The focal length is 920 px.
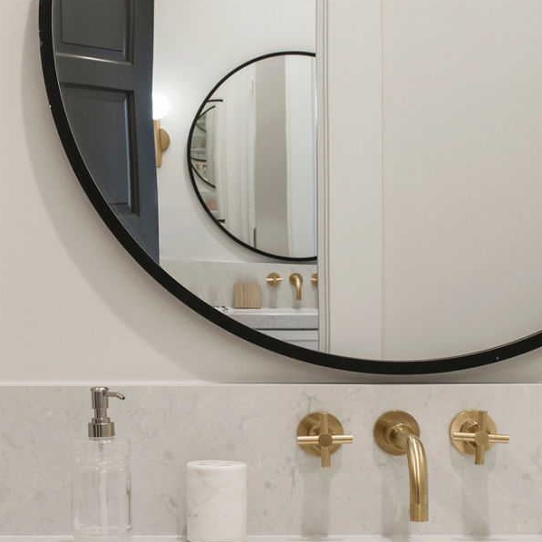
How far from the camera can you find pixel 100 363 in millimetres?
1213

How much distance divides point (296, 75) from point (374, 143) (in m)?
0.14

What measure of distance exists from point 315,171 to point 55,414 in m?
0.46

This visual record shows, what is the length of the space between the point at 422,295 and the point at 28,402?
20.9 inches

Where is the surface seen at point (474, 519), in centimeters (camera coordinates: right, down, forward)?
(26, 32, 122)

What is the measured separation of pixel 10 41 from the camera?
3.93 feet

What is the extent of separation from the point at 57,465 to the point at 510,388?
0.59 metres

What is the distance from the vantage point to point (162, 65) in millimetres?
1184

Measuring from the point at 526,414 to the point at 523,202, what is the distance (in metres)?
0.28

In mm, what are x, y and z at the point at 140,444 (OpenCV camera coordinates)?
(-169, 223, 1189)

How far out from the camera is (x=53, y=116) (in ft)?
3.89

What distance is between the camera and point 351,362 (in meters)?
1.21

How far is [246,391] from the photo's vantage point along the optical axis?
3.93 feet

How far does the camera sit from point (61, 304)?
3.96 ft

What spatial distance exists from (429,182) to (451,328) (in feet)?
0.64

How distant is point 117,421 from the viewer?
3.89 ft

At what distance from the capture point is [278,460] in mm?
1198

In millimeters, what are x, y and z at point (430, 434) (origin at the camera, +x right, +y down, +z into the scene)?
(204, 210, 1211)
